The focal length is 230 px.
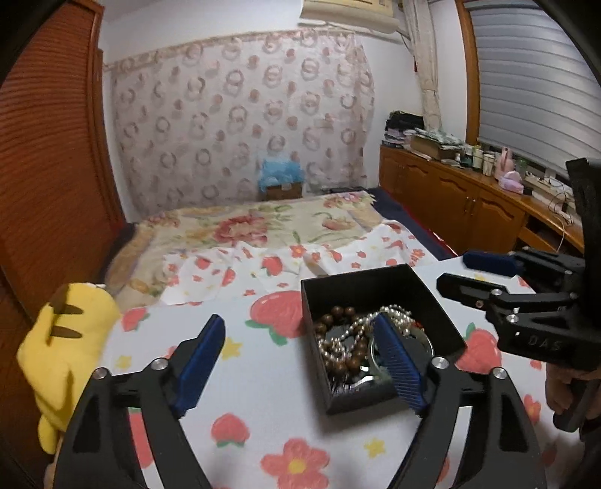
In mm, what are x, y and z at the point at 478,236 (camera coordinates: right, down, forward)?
(1093, -118, 1102)

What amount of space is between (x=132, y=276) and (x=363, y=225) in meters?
1.009

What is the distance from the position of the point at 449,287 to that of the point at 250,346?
202mm

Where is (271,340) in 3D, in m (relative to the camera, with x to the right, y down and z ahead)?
(-0.032, 0.093, 0.242)

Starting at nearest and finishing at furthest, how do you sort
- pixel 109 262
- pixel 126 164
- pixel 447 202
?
pixel 109 262 < pixel 447 202 < pixel 126 164

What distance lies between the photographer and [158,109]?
4.427 ft

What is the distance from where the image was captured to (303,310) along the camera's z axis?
0.792 feet

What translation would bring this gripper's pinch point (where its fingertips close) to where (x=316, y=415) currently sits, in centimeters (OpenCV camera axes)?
(1.4, 10.6, 4.0)

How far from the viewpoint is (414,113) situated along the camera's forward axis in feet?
5.801

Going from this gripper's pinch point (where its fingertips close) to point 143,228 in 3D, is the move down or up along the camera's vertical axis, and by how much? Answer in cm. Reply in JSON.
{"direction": "up", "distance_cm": 17.5}

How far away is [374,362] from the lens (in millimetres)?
189

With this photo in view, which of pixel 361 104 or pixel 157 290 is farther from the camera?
pixel 361 104

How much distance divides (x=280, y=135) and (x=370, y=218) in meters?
1.189

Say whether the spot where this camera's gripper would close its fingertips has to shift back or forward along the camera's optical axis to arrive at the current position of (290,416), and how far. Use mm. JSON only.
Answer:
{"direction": "forward", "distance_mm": 38}

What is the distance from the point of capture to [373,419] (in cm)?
16.0

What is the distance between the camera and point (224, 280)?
2.079ft

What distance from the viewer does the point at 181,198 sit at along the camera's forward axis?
1824mm

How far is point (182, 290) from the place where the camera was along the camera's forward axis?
2.115 ft

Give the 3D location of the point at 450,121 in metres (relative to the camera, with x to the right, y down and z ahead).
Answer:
(1.309, -1.168, 1.433)

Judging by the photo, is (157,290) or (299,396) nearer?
(299,396)

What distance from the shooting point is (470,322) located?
0.761ft

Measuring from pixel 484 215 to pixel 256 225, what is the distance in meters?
1.307

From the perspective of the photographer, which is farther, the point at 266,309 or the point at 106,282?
the point at 106,282

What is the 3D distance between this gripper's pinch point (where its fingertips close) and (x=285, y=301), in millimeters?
162

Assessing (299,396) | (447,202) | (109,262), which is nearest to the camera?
(299,396)

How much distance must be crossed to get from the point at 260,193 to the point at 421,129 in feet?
5.142
